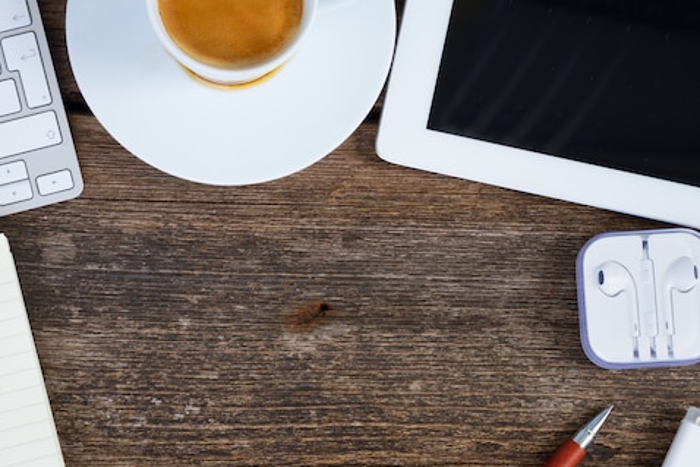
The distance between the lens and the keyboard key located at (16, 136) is 24.5 inches.
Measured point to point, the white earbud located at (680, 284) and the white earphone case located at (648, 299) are 0.6 inches apart.
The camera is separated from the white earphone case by 24.6 inches.
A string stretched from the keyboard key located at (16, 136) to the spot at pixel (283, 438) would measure 7.0 inches.
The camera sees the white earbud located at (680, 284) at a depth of 24.6 inches.
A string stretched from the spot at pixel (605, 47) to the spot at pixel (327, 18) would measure 4.8 inches.
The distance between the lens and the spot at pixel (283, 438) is 25.1 inches.
